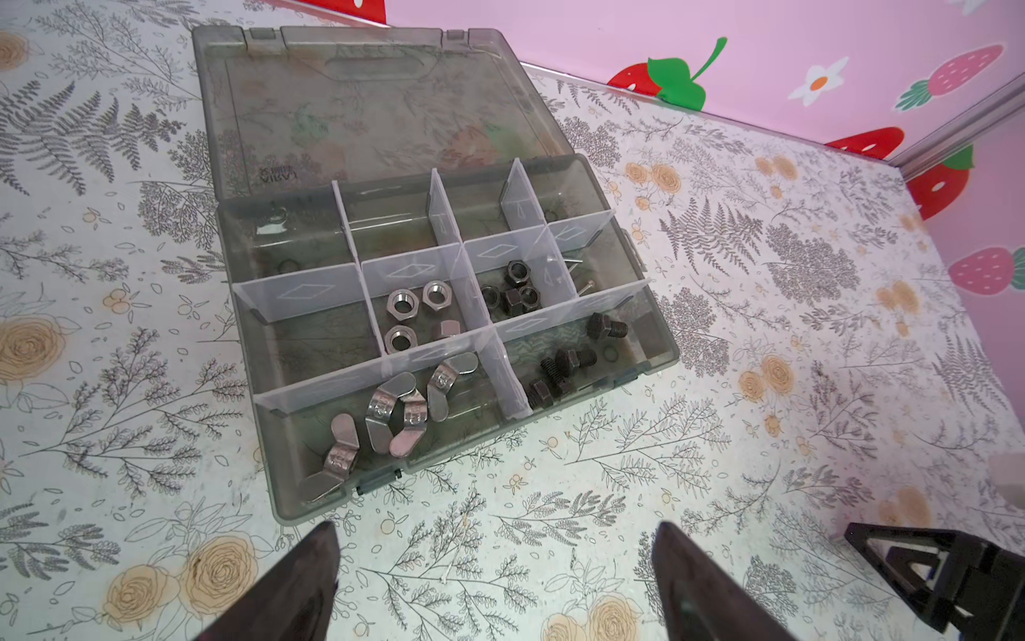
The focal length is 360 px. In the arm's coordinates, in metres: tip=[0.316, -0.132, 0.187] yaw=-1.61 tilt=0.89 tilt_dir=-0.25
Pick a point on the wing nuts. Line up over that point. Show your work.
Wing nuts: at (388, 411)
Spot straight below the gripper: (438, 508)
Gap right in the picture ≈ -0.039 m
Gap up in the picture ≈ 0.058 m
Picture right, in the arm's axes = (cos(yaw), sin(yaw)) = (cos(-1.61), sin(-1.61)) = (-0.039, -0.999)
Picture up, in the arm's axes = (-sin(yaw), cos(yaw)) = (0.999, -0.039)
Move = gap right × picture right + gap up × picture up = -0.039 × (-0.039, -0.999) + 0.058 × (0.999, -0.039) = (0.059, 0.037) m
Goal = tip + move = (0.316, -0.132) + (0.059, 0.037) = (0.375, -0.095) m
Length of the move = √(0.059² + 0.037²) = 0.070 m
Lined up before the move (within 0.02 m)? 0.070 ≥ 0.02, so no
